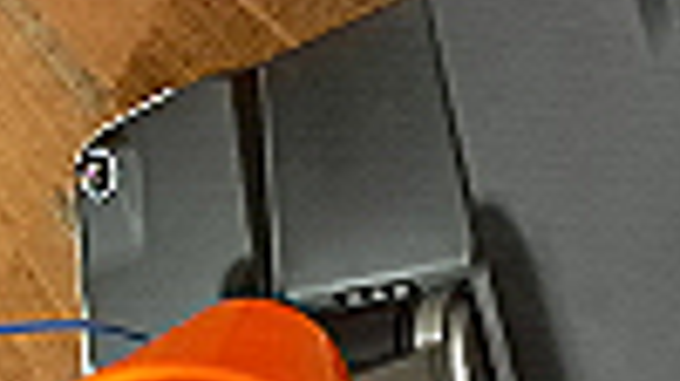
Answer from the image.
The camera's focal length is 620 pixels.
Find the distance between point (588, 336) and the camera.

40 cm

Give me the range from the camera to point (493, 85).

45 cm

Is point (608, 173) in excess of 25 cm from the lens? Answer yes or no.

Yes

